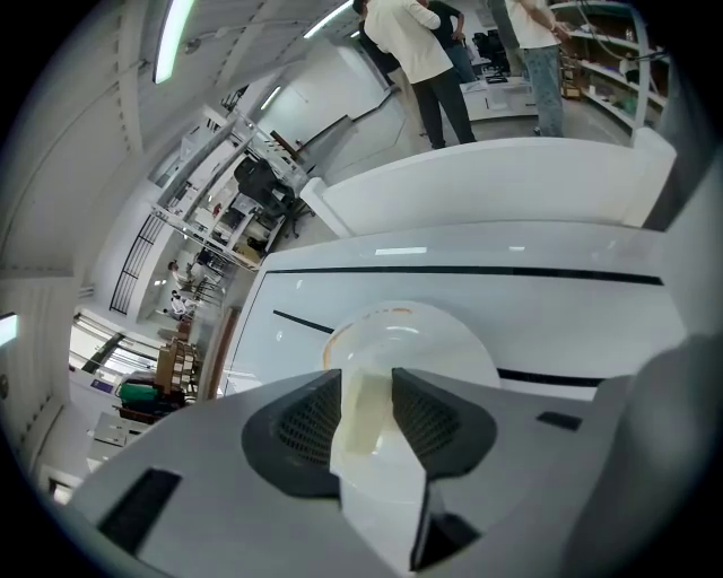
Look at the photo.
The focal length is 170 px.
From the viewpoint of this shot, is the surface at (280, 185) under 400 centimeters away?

Yes

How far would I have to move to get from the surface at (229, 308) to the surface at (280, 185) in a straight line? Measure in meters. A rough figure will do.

roughly 2.05 meters

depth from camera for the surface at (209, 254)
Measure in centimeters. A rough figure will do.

The surface at (209, 254) sits about 340 centimeters away.

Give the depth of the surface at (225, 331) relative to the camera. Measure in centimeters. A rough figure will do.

The depth is 215 centimeters.

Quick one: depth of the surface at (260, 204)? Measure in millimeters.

Its depth is about 1943 millimeters.

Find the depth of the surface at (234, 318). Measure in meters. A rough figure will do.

About 2.28 meters.

